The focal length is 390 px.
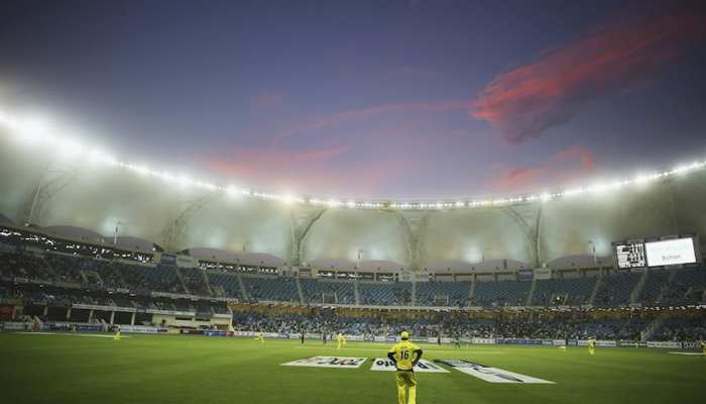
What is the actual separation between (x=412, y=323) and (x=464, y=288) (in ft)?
41.1

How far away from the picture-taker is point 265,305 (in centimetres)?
6838

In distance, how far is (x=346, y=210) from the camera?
75.7 meters

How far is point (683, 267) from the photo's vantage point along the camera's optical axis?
48.1 m

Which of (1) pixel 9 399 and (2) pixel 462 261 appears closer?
(1) pixel 9 399

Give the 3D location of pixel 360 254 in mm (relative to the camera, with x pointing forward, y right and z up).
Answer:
(79500, 1534, -10533)

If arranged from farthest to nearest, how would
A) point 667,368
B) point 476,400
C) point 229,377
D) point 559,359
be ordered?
1. point 559,359
2. point 667,368
3. point 229,377
4. point 476,400

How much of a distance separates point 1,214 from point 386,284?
197ft

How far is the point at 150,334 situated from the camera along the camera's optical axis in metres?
50.4

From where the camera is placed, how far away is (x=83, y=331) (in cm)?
4725

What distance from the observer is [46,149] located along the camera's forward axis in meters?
47.0

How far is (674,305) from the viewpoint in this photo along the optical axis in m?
51.7

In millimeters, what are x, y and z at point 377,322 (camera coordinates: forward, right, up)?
(69438, 4377, -21348)

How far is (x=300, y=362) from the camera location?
21172mm

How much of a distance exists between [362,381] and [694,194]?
6043 centimetres

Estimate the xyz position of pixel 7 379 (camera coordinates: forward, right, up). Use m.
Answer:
(11.58, -10.20, -5.23)

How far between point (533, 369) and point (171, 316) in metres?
55.9

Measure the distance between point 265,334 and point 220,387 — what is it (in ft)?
168

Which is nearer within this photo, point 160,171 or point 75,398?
point 75,398

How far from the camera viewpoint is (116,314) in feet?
193

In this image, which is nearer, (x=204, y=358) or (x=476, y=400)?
(x=476, y=400)

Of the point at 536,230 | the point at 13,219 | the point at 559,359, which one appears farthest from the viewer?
the point at 536,230

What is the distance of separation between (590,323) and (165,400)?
67.1 metres
